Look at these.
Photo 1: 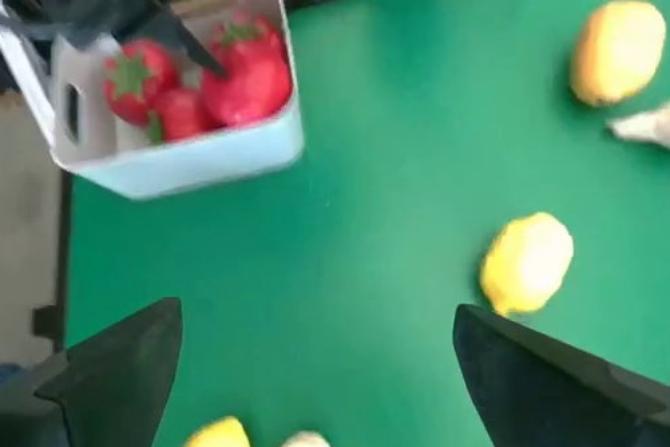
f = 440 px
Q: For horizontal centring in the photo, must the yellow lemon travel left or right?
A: Left.
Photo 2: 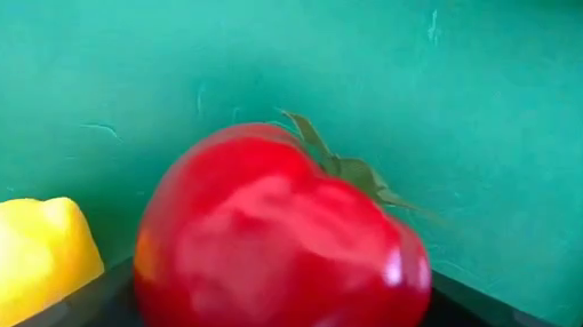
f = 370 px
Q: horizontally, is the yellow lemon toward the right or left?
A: Left.
